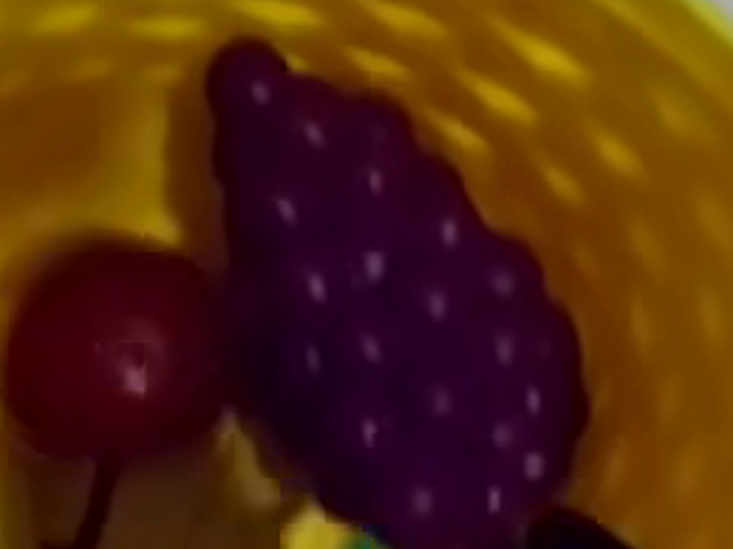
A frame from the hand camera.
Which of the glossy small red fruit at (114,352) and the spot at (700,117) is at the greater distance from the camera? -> The glossy small red fruit at (114,352), I'd say.
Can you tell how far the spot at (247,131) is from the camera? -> 9.1 inches from the camera.
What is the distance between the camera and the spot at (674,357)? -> 8.8 inches from the camera.
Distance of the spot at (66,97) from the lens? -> It's 9.3 inches away.
